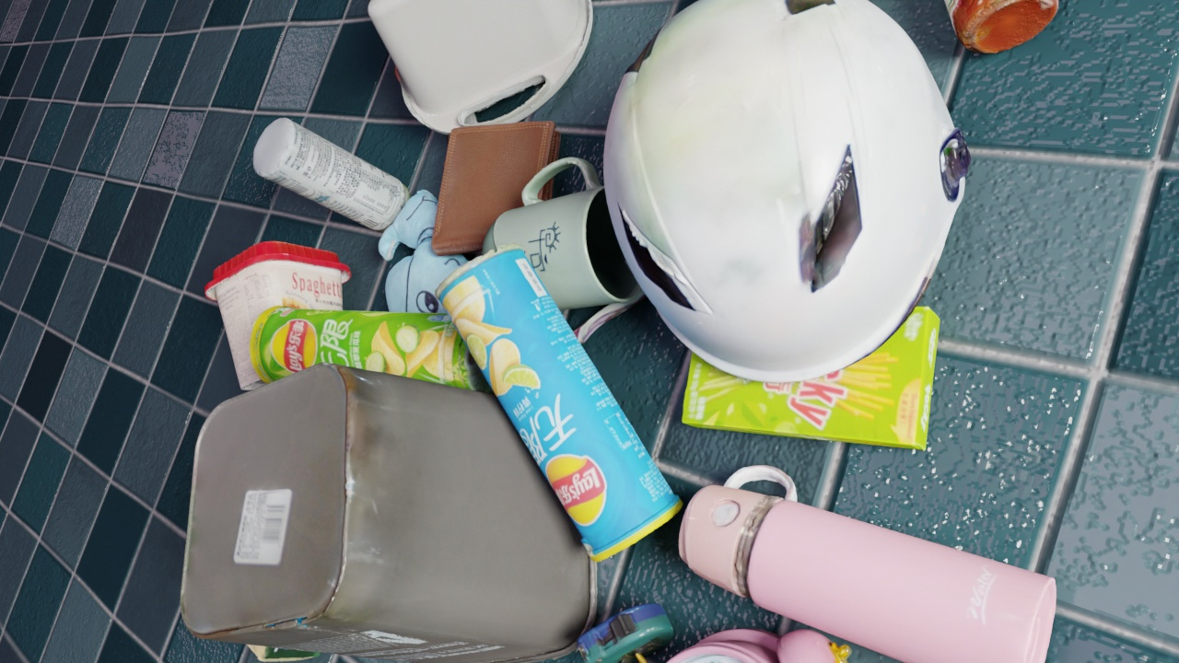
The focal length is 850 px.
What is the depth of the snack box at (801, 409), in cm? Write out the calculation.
Opposite edges: (692, 354), (934, 378)
True size ≈ 15.6 cm
Size in pixels = √((934 - 692)² + (378 - 354)²) = 243 px
Distance from the camera = focal length · true size / size in pixels = 850 · 15.6 / 243 = 54.6 cm
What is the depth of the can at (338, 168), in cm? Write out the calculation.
Opposite edges: (258, 139), (400, 210)
True size ≈ 15.3 cm
Size in pixels = √((400 - 258)² + (210 - 139)²) = 159 px
Distance from the camera = focal length · true size / size in pixels = 850 · 15.3 / 159 = 81.8 cm
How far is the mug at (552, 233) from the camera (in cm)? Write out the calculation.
Opposite edges: (554, 161), (606, 305)
True size ≈ 11.6 cm
Size in pixels = √((606 - 554)² + (305 - 161)²) = 153 px
Distance from the camera = focal length · true size / size in pixels = 850 · 11.6 / 153 = 64.4 cm
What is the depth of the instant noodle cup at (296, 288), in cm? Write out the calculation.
Opposite edges: (236, 373), (348, 267)
True size ≈ 15.3 cm
Size in pixels = √((348 - 236)² + (373 - 267)²) = 154 px
Distance from the camera = focal length · true size / size in pixels = 850 · 15.3 / 154 = 84.4 cm
